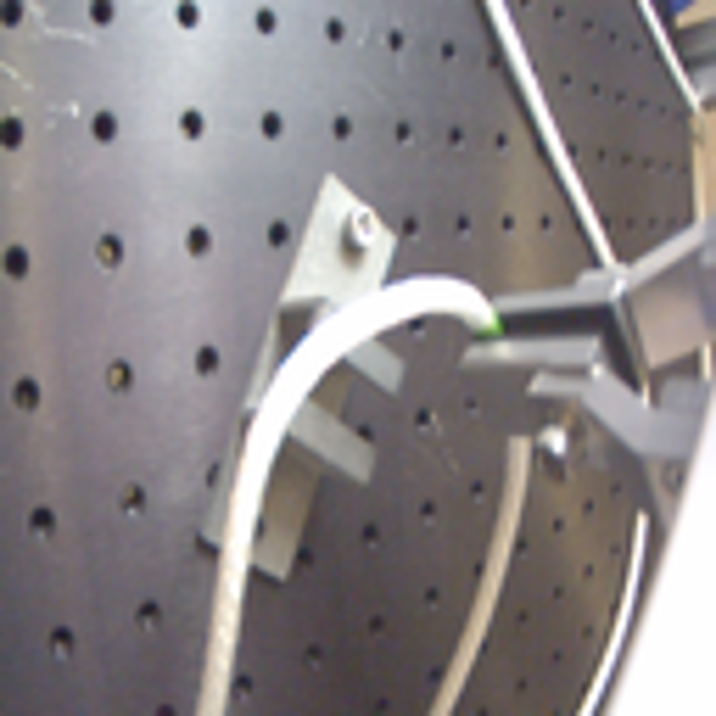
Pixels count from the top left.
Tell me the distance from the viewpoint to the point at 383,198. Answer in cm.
18.1
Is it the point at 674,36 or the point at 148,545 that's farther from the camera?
point at 674,36
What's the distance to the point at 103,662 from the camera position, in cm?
13.4
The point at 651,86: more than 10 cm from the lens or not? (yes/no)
Yes
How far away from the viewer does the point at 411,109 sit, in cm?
18.7
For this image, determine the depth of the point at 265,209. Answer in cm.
15.8
